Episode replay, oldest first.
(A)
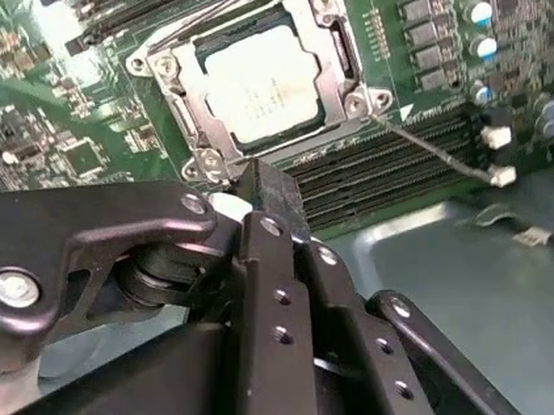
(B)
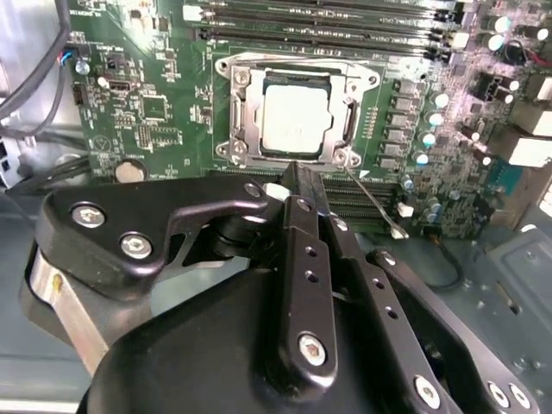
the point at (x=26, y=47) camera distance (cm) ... 21.9
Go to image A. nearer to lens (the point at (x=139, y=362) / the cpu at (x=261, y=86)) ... point at (x=139, y=362)
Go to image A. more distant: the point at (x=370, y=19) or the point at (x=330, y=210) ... point at (x=330, y=210)
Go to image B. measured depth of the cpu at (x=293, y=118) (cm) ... 22.0
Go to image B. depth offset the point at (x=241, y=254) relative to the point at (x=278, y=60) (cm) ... -9.6
